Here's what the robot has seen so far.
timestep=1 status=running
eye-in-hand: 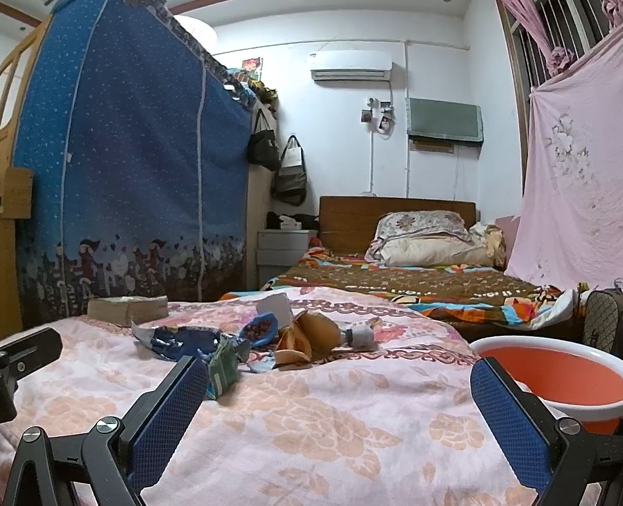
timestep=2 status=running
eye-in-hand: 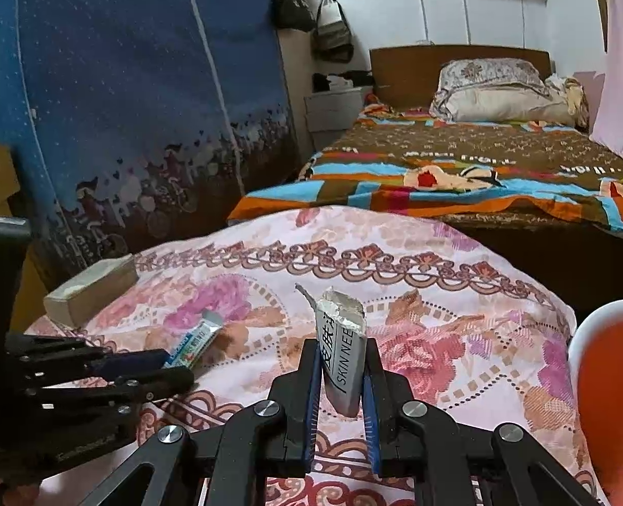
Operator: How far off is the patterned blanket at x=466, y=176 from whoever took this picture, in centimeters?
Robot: 76.2 centimetres.
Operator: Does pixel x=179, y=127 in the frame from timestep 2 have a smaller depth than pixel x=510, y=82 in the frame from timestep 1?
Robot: Yes.
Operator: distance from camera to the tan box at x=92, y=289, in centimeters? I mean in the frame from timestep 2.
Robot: 31.3 centimetres.
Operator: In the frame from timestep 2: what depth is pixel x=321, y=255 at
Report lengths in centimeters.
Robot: 27.1 centimetres.
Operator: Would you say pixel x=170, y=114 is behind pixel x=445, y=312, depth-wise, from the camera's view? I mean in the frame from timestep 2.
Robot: Yes.
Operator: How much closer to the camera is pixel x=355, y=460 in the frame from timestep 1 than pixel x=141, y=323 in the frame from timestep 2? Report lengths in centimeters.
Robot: 12.0 centimetres.
